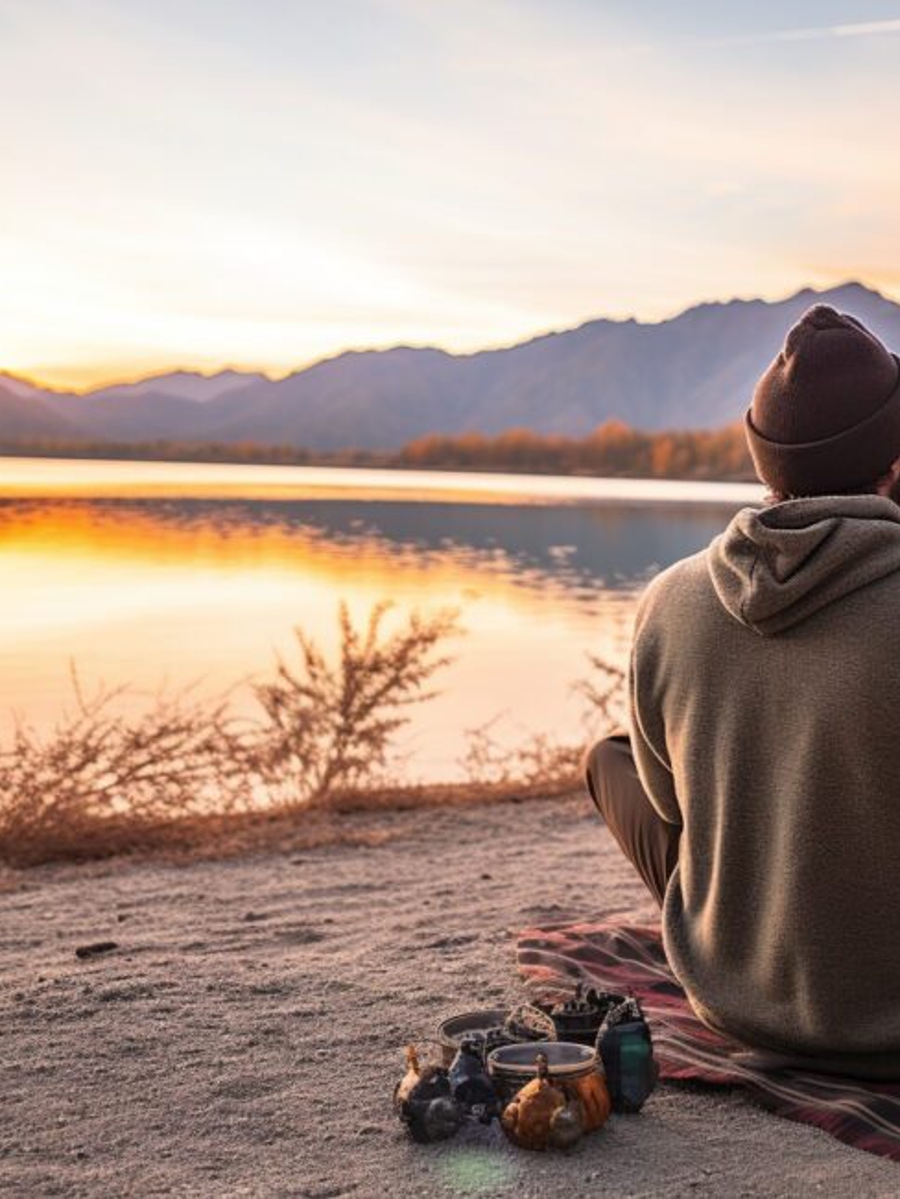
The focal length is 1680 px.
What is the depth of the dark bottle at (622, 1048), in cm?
319.3
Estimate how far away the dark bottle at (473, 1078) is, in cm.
314.5
